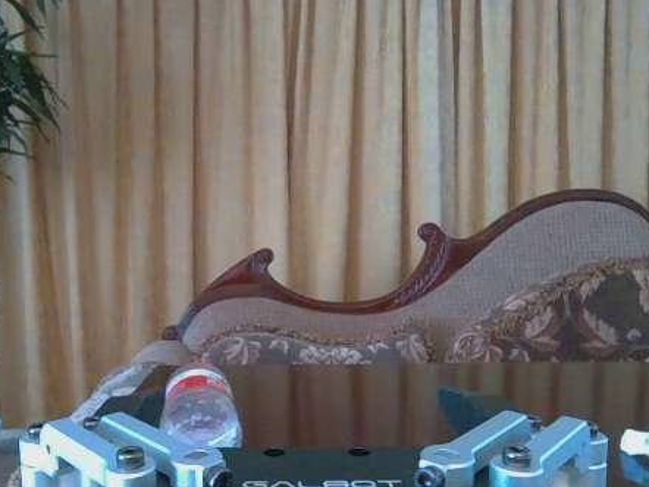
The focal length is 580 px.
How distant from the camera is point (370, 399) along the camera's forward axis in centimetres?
62.6

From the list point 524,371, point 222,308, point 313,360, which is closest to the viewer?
point 524,371

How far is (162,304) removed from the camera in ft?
8.07

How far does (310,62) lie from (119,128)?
0.85m

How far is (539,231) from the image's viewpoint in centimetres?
196.8

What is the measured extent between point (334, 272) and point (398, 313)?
1.972ft

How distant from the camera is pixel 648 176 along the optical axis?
2.58 metres

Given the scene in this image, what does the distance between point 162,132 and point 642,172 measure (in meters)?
2.04

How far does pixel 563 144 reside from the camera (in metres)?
2.58

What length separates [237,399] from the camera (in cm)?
62.0

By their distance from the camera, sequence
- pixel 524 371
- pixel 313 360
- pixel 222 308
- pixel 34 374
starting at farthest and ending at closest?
pixel 34 374 > pixel 222 308 > pixel 313 360 > pixel 524 371

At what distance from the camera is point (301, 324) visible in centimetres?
186.2

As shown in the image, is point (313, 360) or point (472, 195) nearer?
point (313, 360)

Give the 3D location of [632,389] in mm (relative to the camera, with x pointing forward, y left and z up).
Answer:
(668, -342, -164)

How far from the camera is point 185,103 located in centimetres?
242.0

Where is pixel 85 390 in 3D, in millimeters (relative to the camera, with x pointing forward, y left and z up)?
(2374, 1019, -632)

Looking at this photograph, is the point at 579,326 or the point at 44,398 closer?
the point at 579,326

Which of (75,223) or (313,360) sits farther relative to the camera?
(75,223)

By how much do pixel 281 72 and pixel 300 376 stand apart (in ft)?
6.38

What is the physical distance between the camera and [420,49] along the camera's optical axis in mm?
2469

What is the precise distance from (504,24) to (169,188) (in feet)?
5.14

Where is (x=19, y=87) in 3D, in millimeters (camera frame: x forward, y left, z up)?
(1741, 950, 490)

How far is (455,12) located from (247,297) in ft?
4.99
